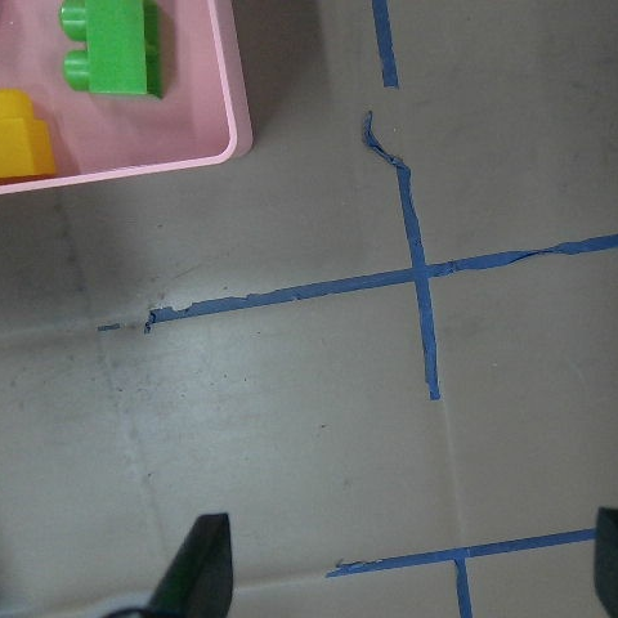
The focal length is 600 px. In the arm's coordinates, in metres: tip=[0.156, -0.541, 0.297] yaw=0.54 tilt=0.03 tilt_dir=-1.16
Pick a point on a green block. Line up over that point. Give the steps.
Green block: pixel (112, 44)
Going straight down, the gripper lands at: (383, 327)
Error right in the picture ≈ -0.174 m
Error up in the picture ≈ 0.198 m
Picture right, in the arm's axes = (cos(yaw), sin(yaw)) = (cos(0.54), sin(0.54)) = (0.858, 0.514)
Picture up, in the arm's axes = (-sin(yaw), cos(yaw)) = (-0.514, 0.858)
Move = error right * picture right + error up * picture up = -0.174 * (0.858, 0.514) + 0.198 * (-0.514, 0.858) = (-0.251, 0.080) m
Target = tip + move = (0.156, -0.541) + (-0.251, 0.080) = (-0.095, -0.461) m
Distance to move = sqrt((-0.251)^2 + 0.080^2) = 0.263 m
Lined up to begin with (within 0.02 m)? 0.263 >= 0.02, so no
